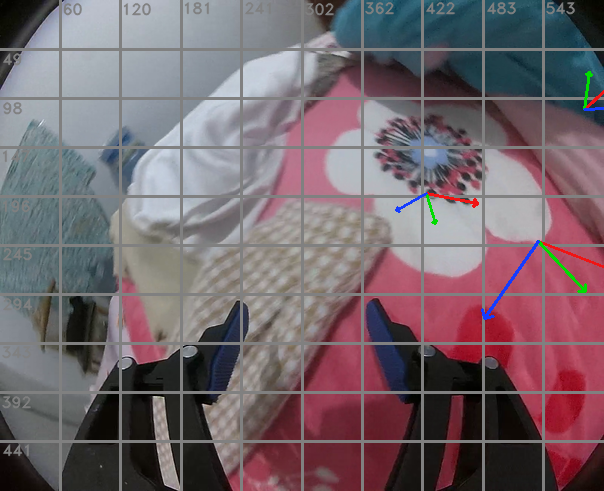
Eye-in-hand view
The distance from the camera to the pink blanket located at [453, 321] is 12.2 cm.
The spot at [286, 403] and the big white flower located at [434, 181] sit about 21.4 cm from each other.
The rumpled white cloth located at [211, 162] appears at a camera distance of 24.0 cm.
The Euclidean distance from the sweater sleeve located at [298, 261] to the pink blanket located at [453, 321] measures 12.1 cm.
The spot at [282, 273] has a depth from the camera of 18.1 cm.
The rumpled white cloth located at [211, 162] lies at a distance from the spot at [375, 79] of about 25.9 cm.
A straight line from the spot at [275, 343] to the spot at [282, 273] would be 5.5 cm long.
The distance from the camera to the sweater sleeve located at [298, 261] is 18.1 cm.
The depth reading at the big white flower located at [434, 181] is 16.9 cm.
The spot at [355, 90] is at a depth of 27.2 cm.
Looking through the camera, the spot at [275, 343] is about 15.4 cm away.
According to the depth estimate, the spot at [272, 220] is 22.1 cm from the camera.
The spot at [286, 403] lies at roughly 14.8 cm from the camera.
